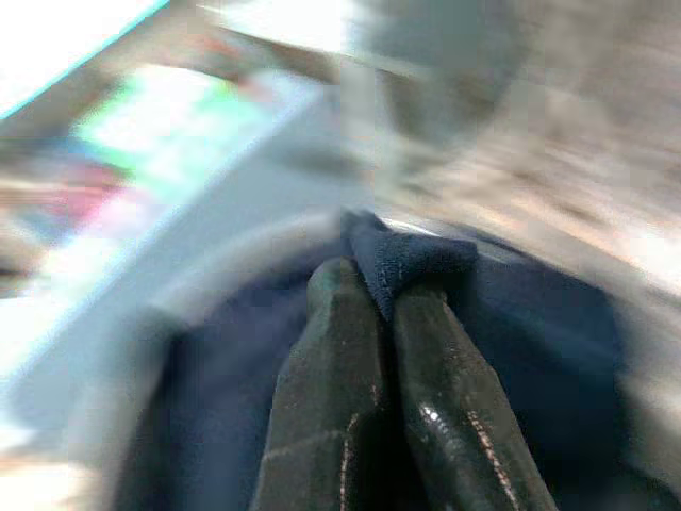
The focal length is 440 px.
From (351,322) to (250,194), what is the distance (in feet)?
1.030

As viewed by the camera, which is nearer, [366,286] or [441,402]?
[441,402]

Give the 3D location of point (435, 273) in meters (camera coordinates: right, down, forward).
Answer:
(0.017, 0.003, 0.080)

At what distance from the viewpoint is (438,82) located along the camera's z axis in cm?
90.7

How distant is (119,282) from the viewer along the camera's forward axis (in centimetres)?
32.3

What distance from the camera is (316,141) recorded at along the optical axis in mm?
392

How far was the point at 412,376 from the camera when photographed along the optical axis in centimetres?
6.2

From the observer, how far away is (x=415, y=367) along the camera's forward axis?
63 mm

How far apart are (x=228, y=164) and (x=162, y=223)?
0.068 metres

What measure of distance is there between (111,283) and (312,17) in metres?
0.824

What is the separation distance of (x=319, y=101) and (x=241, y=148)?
84mm

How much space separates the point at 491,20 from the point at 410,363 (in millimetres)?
1021

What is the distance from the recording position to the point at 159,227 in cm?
32.9

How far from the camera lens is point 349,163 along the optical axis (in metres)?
0.422

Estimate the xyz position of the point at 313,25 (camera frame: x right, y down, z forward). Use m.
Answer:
(-0.067, -0.487, 0.924)

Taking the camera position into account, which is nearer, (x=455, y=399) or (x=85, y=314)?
(x=455, y=399)

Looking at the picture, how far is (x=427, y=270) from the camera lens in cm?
8.0

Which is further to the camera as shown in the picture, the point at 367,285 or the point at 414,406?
the point at 367,285

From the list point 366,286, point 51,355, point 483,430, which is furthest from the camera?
point 51,355

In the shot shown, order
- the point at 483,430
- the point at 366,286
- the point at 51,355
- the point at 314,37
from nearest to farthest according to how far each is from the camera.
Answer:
the point at 483,430
the point at 366,286
the point at 51,355
the point at 314,37

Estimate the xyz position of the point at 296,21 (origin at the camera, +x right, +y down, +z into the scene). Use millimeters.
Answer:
(-108, -514, 961)

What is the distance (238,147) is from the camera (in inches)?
13.89

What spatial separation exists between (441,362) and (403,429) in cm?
1.1
